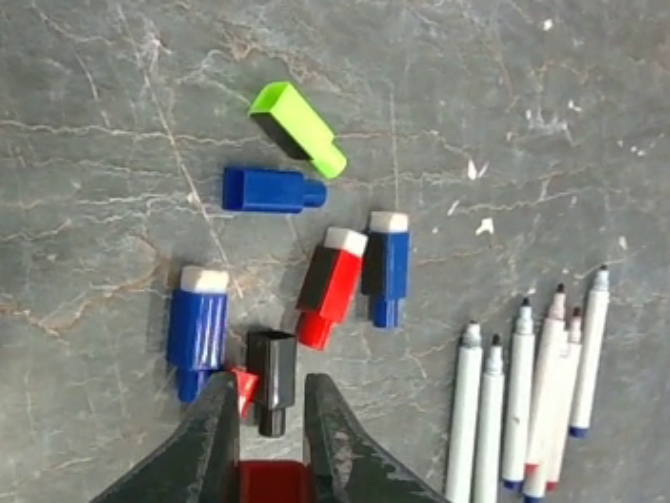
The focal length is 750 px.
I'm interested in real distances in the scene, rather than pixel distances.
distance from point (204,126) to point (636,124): 24.9 cm.
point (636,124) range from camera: 38.1 cm.
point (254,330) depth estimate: 23.8 cm.
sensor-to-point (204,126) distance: 21.9 cm.
